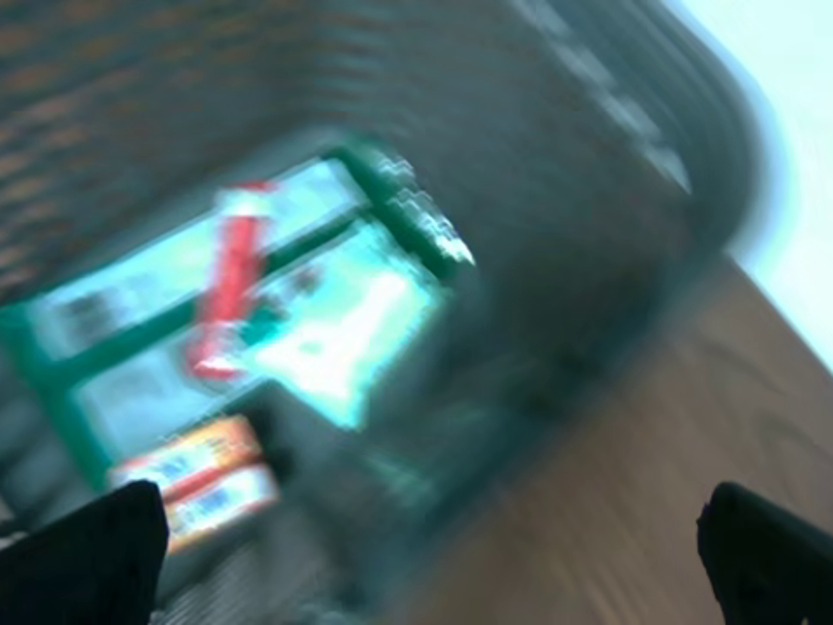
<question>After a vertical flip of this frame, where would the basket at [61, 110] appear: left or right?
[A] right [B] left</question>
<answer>B</answer>
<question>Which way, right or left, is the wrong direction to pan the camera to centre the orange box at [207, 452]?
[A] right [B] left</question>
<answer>A</answer>
